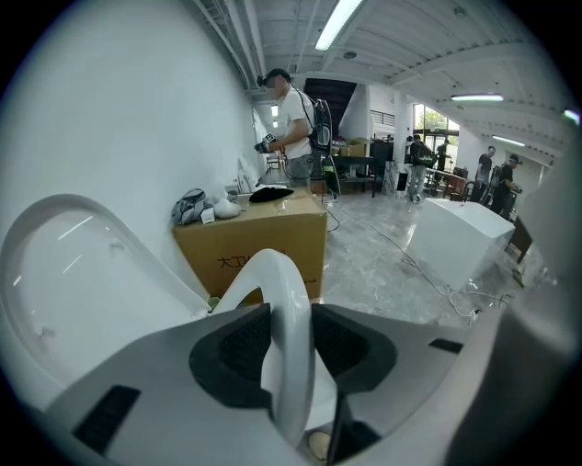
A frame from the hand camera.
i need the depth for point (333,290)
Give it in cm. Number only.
102.2
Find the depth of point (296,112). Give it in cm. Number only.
89.3
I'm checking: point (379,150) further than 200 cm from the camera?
yes
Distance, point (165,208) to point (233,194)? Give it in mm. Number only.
479
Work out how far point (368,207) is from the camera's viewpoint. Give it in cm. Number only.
246.3
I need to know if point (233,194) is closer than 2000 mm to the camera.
yes
